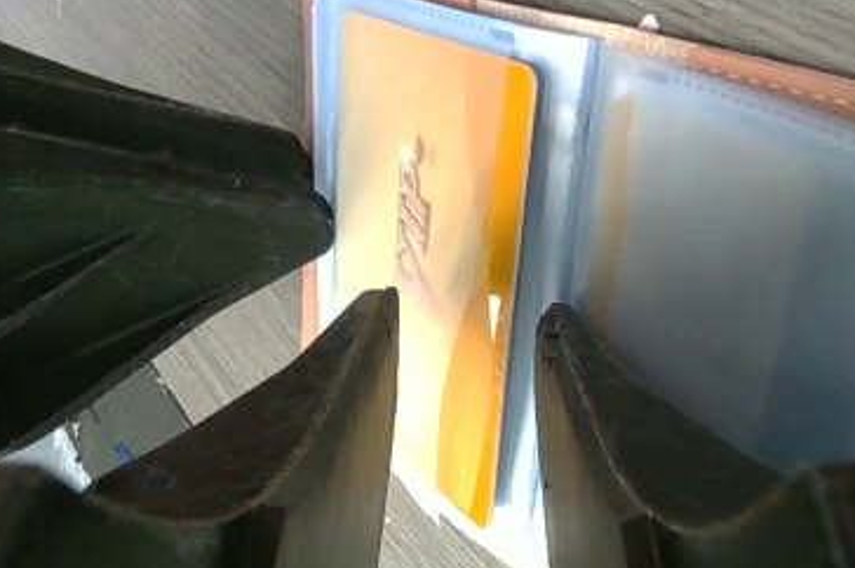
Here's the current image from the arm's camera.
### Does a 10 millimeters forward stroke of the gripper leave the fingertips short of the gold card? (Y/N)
Y

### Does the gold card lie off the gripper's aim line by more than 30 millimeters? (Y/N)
N

